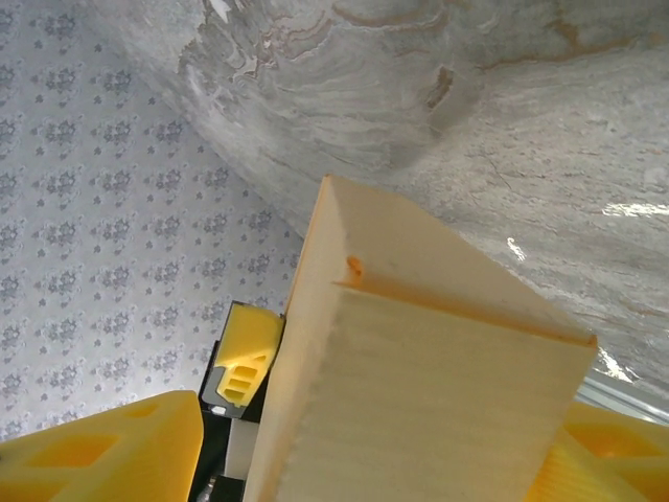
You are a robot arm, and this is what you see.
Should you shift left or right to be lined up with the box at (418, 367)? Right
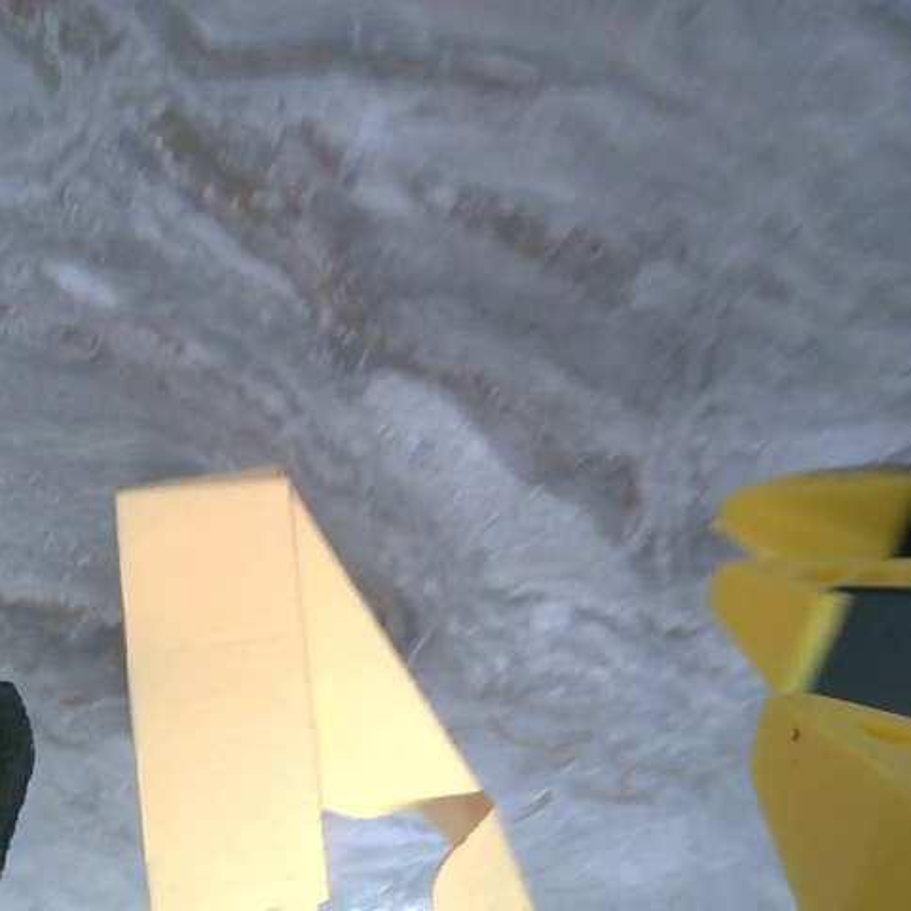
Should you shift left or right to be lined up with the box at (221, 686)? Left
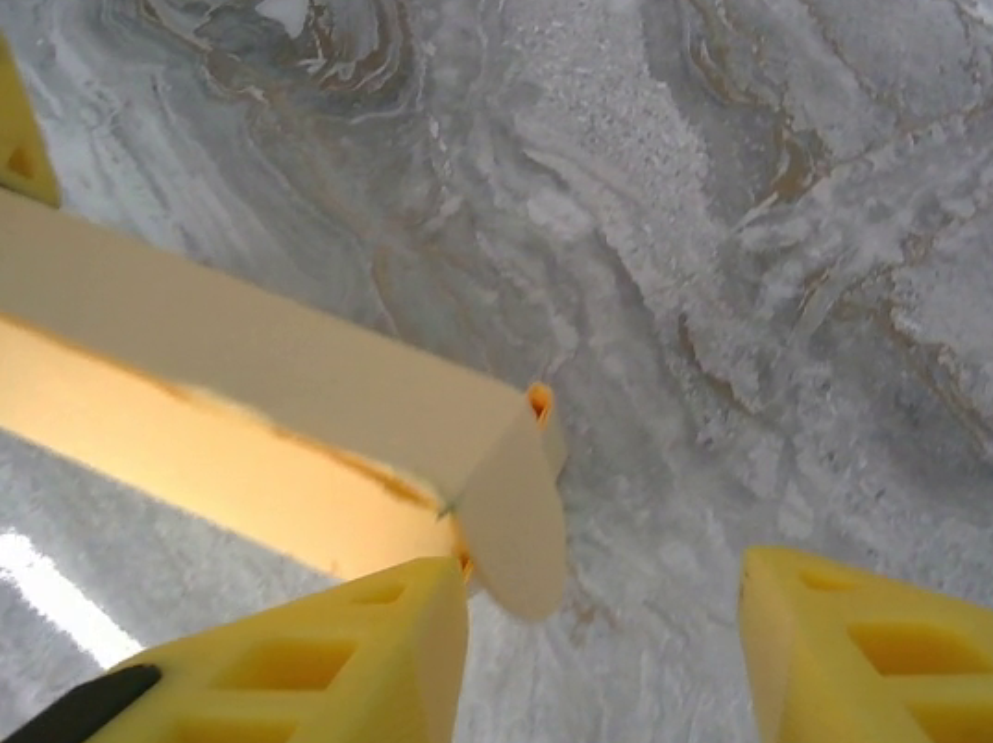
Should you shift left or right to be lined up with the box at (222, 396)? Left
